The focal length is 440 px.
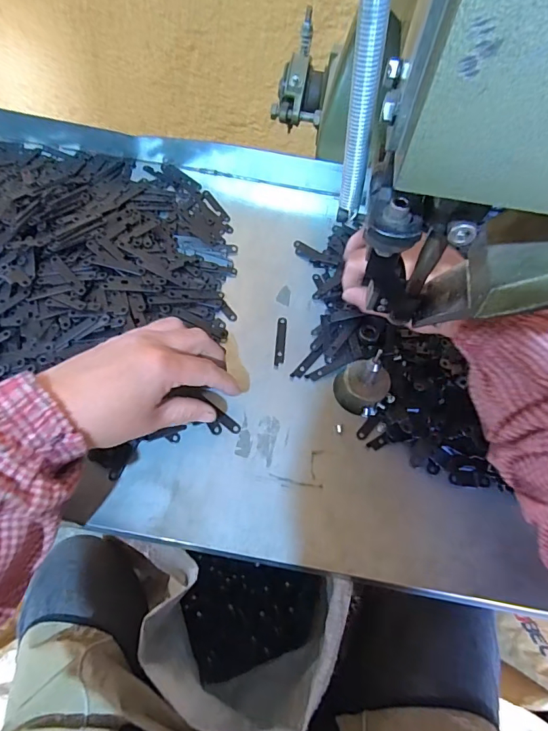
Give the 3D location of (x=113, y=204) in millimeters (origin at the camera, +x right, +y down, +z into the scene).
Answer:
(-166, -167, 456)

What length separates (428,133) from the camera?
0.15 meters

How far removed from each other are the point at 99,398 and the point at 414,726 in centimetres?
44.5

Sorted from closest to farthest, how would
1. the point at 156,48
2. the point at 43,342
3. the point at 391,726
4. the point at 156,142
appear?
the point at 43,342, the point at 391,726, the point at 156,142, the point at 156,48

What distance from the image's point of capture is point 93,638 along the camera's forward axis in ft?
1.62

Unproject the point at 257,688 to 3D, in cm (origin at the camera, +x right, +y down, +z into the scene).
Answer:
(-2.2, 43.3, 59.0)

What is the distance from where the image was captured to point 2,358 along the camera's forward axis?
0.37 m

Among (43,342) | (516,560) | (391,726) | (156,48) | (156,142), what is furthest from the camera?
(156,48)

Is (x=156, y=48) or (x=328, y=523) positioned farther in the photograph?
(x=156, y=48)

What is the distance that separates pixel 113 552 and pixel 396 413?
491 millimetres

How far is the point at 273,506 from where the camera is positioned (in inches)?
13.10

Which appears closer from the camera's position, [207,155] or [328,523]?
[328,523]

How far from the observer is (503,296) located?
221 mm

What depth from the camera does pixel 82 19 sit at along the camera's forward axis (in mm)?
1087

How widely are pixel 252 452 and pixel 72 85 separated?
4.397 ft

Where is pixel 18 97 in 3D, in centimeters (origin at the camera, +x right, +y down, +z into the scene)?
(-73.8, -77.4, 127.1)

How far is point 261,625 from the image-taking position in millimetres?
668

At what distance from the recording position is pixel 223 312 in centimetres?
41.9

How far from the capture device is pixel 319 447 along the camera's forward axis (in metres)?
0.36

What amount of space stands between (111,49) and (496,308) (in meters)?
1.31

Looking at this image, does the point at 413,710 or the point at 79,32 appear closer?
the point at 413,710

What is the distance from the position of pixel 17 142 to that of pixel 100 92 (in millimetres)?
889

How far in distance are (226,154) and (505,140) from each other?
16.85 inches
